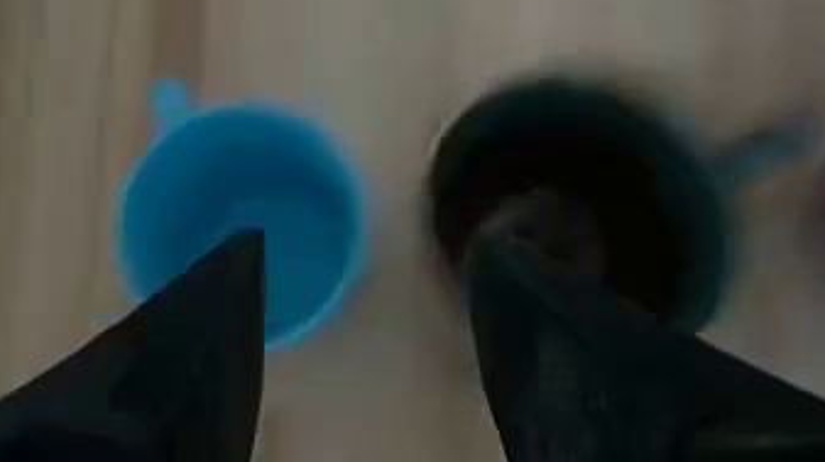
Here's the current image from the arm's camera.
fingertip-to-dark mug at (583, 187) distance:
24 cm
